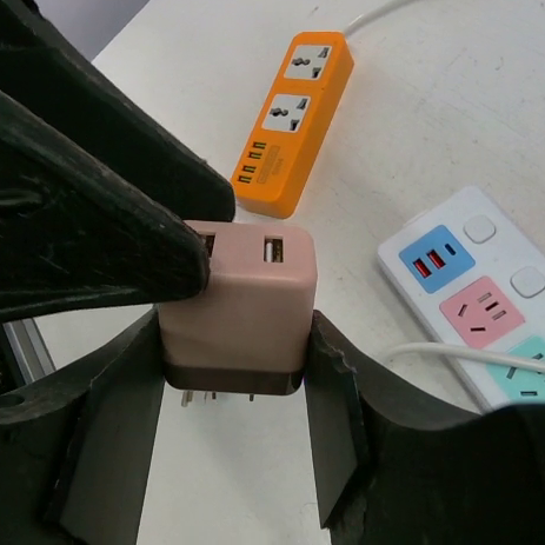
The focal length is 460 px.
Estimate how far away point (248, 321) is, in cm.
11.6
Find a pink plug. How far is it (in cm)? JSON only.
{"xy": [238, 298], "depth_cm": 11.2}
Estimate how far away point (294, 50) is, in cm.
39.2
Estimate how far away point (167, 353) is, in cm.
12.5
